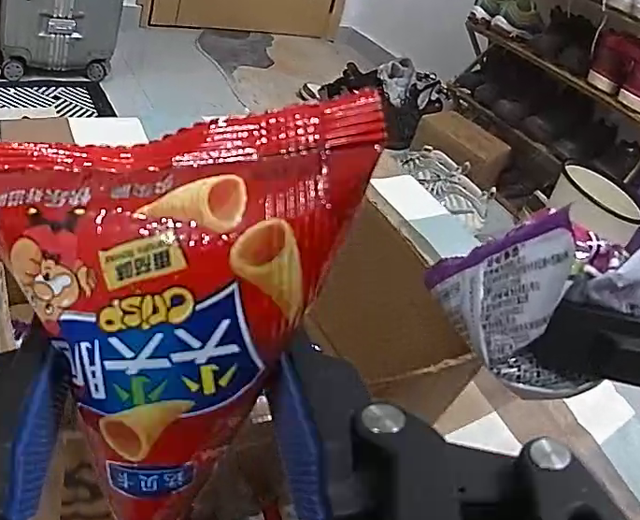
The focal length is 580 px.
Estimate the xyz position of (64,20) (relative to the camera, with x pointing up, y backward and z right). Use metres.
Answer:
(0.835, -1.739, -0.873)

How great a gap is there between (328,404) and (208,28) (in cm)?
339.0

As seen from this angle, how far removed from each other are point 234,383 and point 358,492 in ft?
0.100

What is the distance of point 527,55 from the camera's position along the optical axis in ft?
6.462

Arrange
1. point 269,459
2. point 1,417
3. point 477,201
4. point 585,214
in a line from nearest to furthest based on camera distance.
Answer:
point 1,417, point 269,459, point 585,214, point 477,201

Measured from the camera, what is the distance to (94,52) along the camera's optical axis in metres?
1.909

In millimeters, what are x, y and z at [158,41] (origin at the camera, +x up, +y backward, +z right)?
(1101, -2672, -795)

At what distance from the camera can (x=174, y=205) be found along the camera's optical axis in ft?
0.273

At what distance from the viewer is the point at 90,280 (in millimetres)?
79

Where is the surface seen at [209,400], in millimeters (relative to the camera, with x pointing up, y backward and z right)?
(-24, -95, -18)

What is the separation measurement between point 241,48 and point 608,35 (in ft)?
6.386

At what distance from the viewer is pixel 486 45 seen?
2417 millimetres

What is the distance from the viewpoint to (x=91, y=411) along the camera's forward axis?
91mm

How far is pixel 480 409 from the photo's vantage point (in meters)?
0.471

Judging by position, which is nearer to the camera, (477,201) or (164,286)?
(164,286)

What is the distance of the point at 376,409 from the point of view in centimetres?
8.6

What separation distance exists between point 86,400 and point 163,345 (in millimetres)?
19

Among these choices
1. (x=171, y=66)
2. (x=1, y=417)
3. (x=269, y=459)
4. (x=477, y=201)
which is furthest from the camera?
(x=171, y=66)

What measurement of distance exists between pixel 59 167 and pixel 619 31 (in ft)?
6.819

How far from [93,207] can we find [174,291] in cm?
1.7

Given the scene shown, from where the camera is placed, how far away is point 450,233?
67.9 centimetres

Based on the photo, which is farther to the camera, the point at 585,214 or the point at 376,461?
the point at 585,214

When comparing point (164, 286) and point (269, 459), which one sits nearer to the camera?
point (164, 286)
